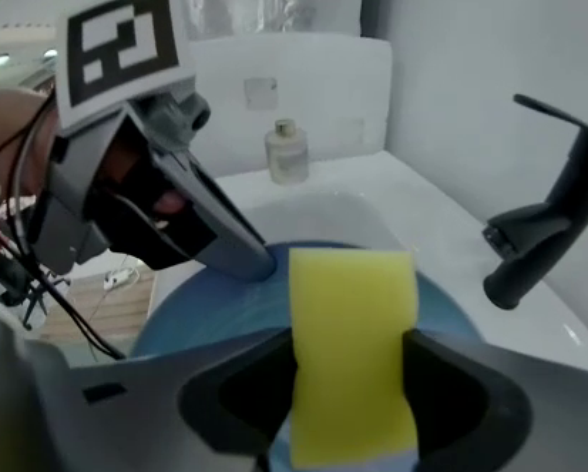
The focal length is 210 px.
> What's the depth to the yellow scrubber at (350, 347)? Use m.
0.081 meters
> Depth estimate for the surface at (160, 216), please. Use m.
0.111 meters
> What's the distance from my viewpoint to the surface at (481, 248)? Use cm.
19.7 centimeters
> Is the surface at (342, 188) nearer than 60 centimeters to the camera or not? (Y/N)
Y
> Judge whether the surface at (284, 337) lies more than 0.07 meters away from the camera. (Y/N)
Y
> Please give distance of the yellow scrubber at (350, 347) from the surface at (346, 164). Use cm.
37.2 centimeters
